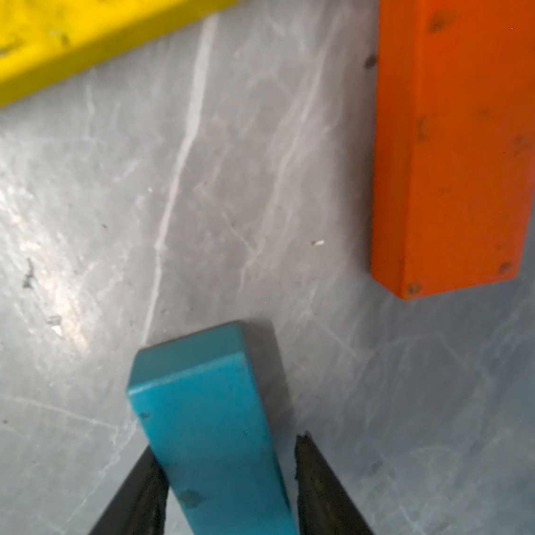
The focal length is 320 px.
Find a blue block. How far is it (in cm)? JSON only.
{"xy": [190, 391], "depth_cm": 7.5}
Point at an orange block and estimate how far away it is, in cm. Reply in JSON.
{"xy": [469, 57], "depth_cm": 5.7}
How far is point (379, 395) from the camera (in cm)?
10.1
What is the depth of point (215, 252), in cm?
7.9
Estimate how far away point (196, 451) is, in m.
0.081
